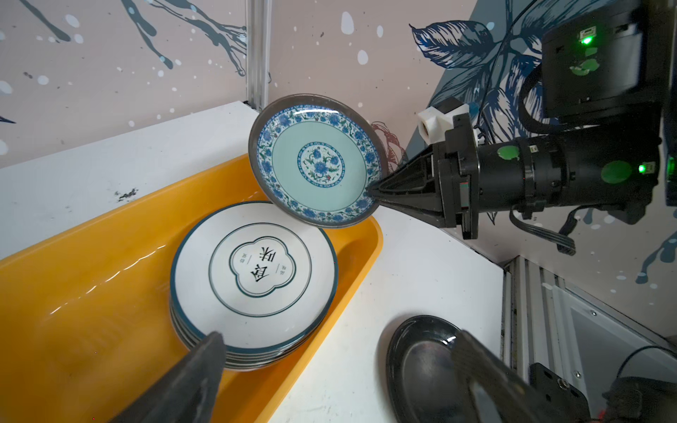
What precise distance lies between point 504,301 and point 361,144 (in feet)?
1.202

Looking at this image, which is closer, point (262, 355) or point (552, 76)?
point (552, 76)

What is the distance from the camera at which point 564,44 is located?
16.1 centimetres

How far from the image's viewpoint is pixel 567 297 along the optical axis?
1.457ft

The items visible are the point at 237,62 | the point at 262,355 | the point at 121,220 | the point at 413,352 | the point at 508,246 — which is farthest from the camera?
the point at 237,62

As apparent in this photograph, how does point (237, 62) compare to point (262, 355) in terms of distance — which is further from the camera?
point (237, 62)

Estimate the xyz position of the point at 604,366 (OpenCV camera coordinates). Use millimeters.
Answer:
(414, 231, 367)

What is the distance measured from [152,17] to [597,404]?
0.872 metres

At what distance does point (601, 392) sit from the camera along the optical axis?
0.336 meters

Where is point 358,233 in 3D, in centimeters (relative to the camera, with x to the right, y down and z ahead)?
(3.4, 3.9, 36.8)

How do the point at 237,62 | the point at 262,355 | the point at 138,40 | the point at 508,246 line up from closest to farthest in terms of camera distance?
1. the point at 262,355
2. the point at 138,40
3. the point at 508,246
4. the point at 237,62

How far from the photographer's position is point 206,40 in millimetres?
491

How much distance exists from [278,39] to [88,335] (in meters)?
0.585

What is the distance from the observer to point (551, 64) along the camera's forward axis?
0.171 m

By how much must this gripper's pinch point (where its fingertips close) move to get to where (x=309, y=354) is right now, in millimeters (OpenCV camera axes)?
(-25, 72, 117)

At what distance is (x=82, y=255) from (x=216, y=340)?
261mm

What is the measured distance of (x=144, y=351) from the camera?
0.784 feet

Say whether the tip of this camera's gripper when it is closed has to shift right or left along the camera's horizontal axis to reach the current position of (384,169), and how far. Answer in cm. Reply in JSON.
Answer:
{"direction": "right", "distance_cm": 5.5}

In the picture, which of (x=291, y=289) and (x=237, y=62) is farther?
(x=237, y=62)

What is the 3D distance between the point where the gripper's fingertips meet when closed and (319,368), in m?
0.216

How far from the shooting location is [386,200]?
24.6 centimetres

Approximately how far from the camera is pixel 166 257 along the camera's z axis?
302 mm

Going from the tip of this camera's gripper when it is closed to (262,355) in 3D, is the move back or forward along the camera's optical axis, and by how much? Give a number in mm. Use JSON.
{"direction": "forward", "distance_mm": 125}

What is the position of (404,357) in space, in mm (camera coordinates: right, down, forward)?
(83, 174, 292)

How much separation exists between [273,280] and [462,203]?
0.697ft

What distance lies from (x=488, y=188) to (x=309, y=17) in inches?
19.10

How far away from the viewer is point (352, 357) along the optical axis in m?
0.288
